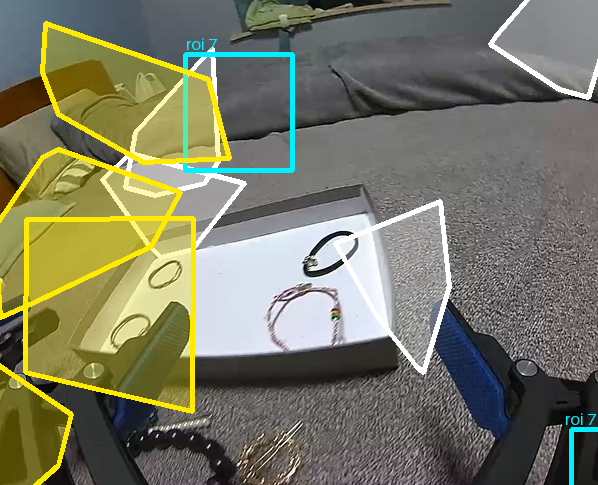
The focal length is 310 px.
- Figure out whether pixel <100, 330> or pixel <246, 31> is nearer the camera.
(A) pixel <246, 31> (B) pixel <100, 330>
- (B)
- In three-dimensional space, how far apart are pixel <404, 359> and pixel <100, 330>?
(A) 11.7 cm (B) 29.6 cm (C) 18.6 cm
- (B)
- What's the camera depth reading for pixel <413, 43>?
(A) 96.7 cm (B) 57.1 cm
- (A)
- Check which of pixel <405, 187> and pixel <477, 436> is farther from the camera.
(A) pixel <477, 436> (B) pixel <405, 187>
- (B)
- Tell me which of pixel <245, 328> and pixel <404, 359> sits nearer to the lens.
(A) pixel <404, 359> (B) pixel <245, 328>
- (A)
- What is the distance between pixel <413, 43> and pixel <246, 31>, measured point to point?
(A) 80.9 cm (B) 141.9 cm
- (B)
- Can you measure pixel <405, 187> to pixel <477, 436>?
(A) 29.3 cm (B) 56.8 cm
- (A)
